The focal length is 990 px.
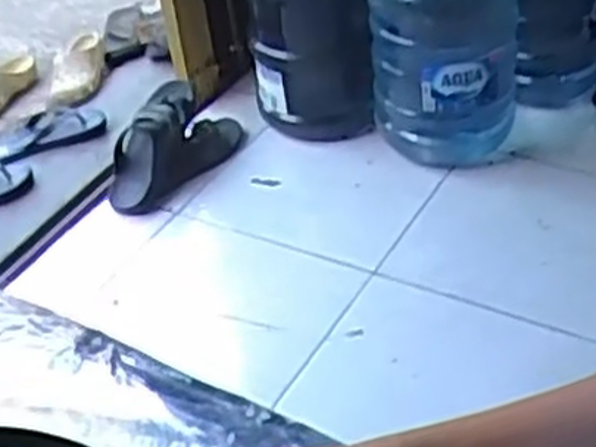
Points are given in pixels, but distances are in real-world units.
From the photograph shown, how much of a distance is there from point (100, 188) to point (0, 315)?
1.202 metres

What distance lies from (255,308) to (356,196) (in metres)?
0.307

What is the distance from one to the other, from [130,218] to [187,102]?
27.1 cm

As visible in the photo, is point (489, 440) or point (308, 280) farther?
point (308, 280)

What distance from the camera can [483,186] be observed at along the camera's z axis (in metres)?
1.782

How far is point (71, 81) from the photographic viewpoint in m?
2.231

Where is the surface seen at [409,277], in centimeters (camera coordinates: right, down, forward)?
(18.3, 8.8, 161.0)

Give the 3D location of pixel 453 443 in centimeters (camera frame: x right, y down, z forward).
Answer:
(6.4, 9.0, 40.2)

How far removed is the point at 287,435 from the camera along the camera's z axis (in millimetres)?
634

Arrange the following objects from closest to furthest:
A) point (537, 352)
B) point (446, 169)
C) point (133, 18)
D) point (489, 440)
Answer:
point (489, 440)
point (537, 352)
point (446, 169)
point (133, 18)

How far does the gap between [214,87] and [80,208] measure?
474mm

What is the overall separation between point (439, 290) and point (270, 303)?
27.3 centimetres

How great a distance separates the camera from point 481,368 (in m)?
1.484

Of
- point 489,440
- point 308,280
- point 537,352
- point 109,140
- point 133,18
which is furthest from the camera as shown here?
point 133,18

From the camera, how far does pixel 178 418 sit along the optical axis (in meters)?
0.652

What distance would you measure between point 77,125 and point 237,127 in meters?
0.346

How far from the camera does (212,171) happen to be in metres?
1.908

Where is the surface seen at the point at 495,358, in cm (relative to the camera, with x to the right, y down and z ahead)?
(30.0, 20.5, 148.9)

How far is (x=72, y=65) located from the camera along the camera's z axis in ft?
7.382

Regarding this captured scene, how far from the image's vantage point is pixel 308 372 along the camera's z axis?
1467mm

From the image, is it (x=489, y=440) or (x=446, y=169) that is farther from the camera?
(x=446, y=169)

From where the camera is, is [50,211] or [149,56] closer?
[50,211]

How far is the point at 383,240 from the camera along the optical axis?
1.683m
